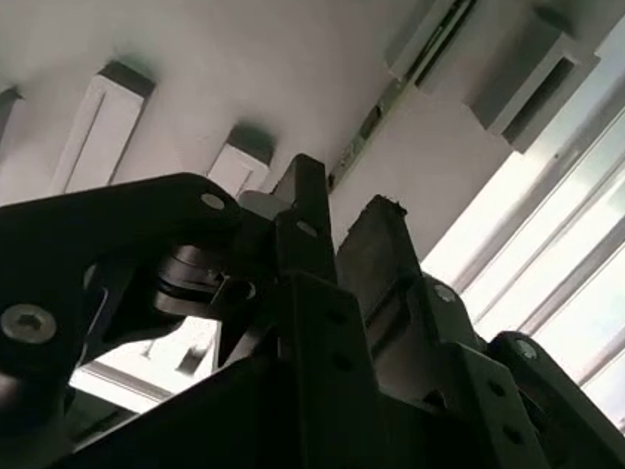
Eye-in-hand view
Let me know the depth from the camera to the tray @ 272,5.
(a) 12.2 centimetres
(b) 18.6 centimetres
b
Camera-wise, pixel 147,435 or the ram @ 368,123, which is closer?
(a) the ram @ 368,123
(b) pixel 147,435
b
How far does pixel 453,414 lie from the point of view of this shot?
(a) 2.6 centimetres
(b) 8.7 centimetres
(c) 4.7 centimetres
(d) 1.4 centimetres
b
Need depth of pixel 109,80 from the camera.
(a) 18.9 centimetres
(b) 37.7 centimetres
a
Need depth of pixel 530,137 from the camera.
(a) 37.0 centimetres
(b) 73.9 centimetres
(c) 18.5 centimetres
c
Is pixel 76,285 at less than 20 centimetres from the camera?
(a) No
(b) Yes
b
